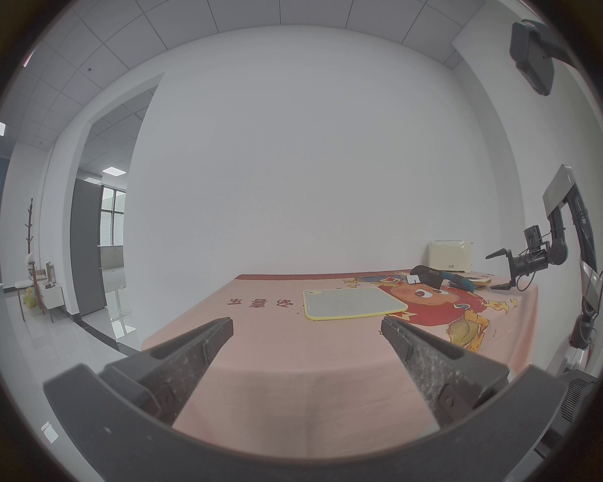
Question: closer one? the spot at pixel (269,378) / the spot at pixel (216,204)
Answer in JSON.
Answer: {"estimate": "spot at pixel (269,378)"}

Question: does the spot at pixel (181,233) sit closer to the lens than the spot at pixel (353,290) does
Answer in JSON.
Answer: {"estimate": false}

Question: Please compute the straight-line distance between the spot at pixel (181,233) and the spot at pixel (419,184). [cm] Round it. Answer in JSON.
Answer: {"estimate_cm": 136}

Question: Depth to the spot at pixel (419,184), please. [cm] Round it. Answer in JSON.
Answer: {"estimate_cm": 81}

